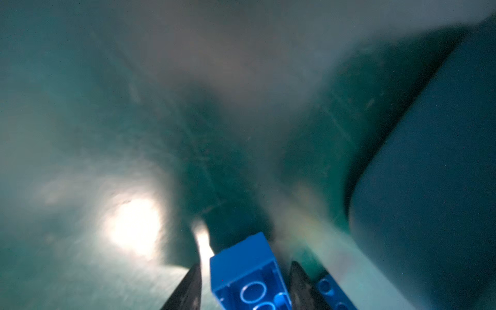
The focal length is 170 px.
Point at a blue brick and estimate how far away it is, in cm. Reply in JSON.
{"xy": [248, 285], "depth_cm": 7.8}
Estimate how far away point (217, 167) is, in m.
0.085
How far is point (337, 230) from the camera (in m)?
0.116
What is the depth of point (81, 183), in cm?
7.4
